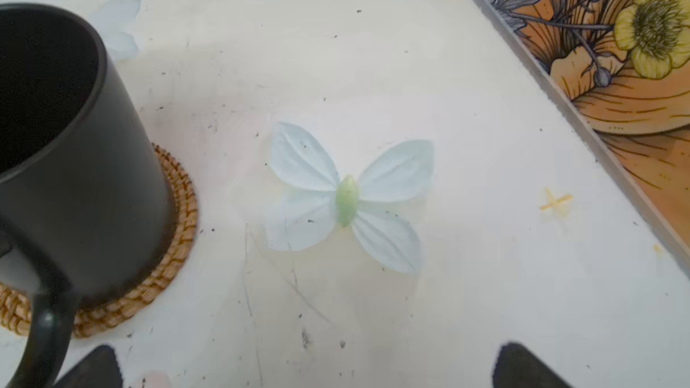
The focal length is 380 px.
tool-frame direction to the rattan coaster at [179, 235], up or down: down
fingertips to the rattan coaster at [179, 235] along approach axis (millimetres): 98
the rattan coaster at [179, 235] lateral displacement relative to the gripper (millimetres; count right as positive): -64
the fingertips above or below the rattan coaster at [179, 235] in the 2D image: below
